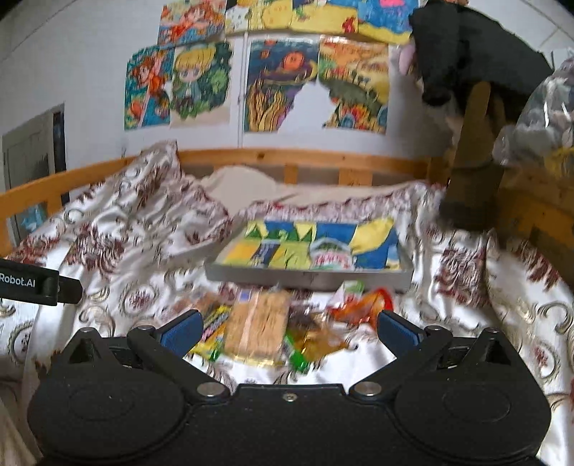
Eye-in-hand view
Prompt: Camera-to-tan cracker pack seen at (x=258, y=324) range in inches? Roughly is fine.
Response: It's 13 inches away.

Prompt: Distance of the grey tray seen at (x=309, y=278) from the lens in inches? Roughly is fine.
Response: Around 17 inches.

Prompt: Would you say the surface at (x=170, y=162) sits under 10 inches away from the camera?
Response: nope

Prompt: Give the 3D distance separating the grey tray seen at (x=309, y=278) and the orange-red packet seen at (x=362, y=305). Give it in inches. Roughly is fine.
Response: I'd say 4 inches.

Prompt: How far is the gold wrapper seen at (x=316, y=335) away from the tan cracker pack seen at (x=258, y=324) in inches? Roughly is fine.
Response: About 3 inches.

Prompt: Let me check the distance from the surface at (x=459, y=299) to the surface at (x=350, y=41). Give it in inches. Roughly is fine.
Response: They're about 37 inches apart.

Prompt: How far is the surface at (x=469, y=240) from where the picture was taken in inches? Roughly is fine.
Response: About 20 inches.

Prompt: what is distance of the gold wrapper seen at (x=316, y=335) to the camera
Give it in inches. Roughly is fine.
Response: 13 inches.

